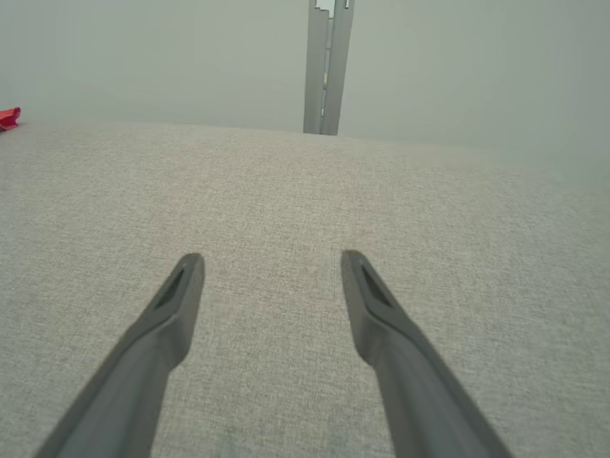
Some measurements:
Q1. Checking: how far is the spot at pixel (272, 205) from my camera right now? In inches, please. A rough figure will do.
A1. 11in

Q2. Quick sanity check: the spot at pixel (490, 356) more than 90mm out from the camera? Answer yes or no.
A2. yes

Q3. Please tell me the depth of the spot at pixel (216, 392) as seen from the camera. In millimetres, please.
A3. 164mm

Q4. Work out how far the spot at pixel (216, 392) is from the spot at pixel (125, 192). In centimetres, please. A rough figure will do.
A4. 20cm

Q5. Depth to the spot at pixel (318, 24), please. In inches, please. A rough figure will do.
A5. 25in

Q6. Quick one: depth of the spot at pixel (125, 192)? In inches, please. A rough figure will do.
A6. 11in

